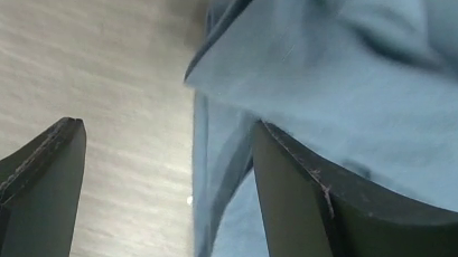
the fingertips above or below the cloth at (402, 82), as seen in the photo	Below.
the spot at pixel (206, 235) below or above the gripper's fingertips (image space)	Below.
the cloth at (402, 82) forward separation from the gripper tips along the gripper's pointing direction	4.2 cm.
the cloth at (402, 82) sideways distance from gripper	Right by 10.6 cm.
